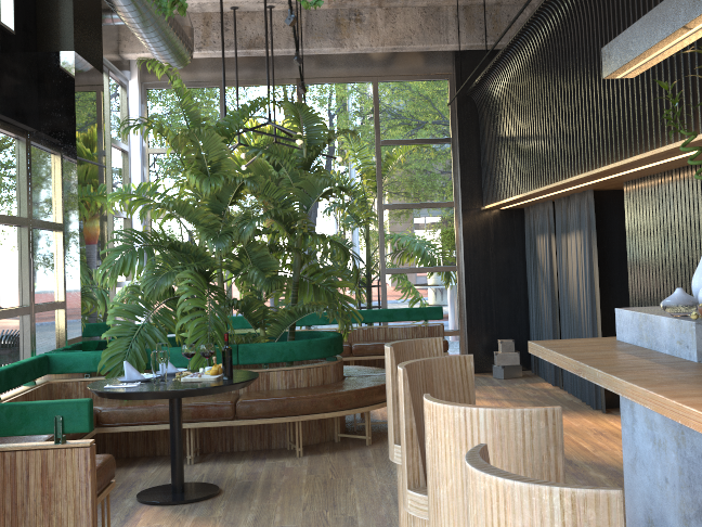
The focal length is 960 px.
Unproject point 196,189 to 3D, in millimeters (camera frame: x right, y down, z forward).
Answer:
(-1385, -672, 8685)

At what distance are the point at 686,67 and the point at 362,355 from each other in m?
6.97

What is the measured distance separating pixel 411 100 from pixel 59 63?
5.36 meters

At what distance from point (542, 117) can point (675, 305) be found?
497cm

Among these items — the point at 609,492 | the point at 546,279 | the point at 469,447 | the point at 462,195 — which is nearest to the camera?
the point at 609,492

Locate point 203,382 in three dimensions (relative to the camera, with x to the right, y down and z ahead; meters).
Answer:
(-0.93, 0.75, 6.19)

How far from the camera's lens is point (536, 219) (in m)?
11.0

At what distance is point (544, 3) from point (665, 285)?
2453mm

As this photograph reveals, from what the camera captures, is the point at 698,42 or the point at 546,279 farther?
the point at 546,279

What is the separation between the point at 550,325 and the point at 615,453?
3569mm

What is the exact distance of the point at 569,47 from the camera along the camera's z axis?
7.51 meters

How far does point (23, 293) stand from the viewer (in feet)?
25.5

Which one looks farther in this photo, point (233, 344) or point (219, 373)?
point (233, 344)

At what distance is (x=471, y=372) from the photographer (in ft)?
11.8

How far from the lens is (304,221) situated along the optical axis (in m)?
8.55

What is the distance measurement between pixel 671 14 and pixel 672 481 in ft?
6.16

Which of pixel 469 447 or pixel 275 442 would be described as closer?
pixel 469 447

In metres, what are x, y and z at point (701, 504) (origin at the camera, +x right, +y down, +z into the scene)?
(1.32, 0.91, 3.62)

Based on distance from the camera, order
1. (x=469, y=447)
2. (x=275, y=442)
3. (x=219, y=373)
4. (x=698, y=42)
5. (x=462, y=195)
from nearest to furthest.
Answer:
(x=469, y=447) < (x=698, y=42) < (x=219, y=373) < (x=275, y=442) < (x=462, y=195)

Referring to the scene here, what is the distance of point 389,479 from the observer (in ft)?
21.4

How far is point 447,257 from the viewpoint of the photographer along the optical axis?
12.2 m

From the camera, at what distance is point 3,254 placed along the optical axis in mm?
7370

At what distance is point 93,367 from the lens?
25.4 feet
